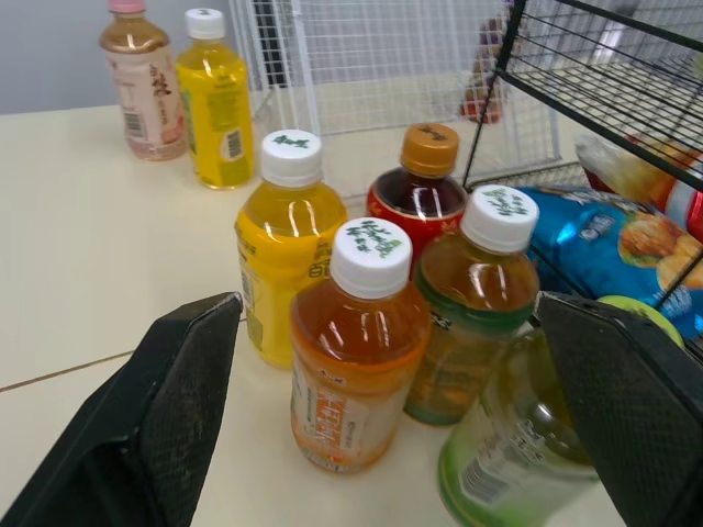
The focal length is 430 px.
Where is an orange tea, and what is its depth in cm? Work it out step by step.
Position in the image: (357, 351)
Edges: (292, 344), (426, 346)
Size in the image = √((426 - 292)² + (346 - 344)²) = 134 px
Real size ≈ 5.7 cm
Distance = focal length × real size / size in the image = 430 × 5.7 / 134 = 18.3 cm
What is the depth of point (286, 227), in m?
0.22
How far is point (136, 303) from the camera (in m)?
0.32
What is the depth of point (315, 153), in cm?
20.5
